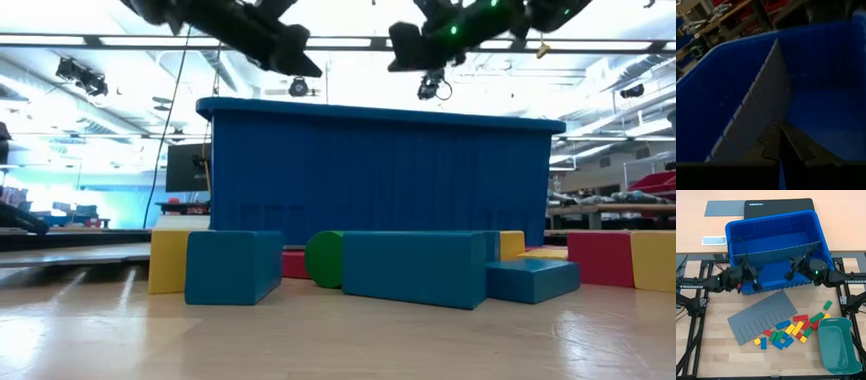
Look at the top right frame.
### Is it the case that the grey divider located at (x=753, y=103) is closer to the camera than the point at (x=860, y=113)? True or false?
true

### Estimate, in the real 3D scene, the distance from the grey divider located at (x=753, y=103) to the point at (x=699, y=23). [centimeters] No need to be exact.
365 centimeters

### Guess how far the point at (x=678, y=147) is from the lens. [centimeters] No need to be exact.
39 centimeters

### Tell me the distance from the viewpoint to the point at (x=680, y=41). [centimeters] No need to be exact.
492 centimeters

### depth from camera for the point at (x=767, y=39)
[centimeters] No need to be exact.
47 centimeters

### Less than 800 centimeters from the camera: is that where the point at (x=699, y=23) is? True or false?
true

